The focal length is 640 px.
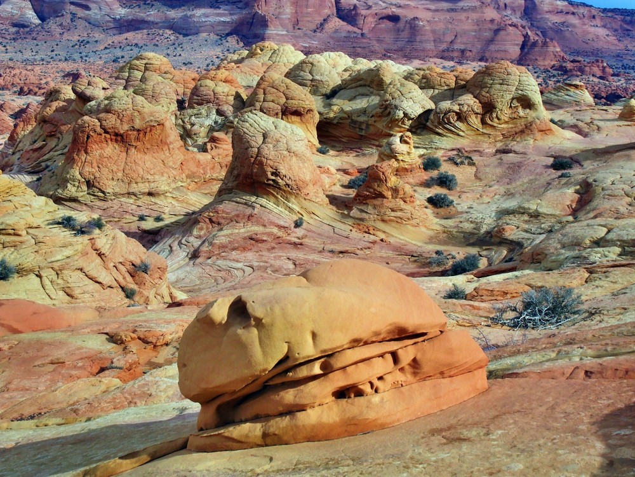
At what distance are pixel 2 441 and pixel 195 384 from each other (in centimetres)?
319

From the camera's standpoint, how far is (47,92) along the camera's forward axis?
3534cm

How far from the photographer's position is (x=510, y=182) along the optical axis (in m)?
26.2

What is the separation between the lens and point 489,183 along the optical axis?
26750 mm

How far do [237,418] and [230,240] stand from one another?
1553 centimetres

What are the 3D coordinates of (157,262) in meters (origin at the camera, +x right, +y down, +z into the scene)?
(-3.92, 0.60, 15.76)

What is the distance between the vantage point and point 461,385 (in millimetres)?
5602

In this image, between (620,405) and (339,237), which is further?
(339,237)

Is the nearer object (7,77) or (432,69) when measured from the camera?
(432,69)

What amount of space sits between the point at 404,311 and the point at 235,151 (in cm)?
1745

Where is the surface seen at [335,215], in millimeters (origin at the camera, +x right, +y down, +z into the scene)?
(607, -757, 21625)

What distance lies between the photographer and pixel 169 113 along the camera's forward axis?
104 feet

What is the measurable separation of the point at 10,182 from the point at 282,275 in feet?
25.3

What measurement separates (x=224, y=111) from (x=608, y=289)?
951 inches

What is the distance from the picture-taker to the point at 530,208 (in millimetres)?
21219

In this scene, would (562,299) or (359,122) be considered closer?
(562,299)

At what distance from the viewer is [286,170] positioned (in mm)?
21078

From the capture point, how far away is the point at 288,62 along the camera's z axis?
145 ft

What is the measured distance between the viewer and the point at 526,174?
2641 cm

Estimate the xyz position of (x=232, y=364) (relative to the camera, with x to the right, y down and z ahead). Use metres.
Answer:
(-0.64, 0.95, 4.89)

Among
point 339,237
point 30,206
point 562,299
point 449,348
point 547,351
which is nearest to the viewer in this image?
point 449,348

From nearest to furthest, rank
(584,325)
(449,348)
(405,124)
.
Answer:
(449,348), (584,325), (405,124)

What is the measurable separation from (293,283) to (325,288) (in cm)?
41
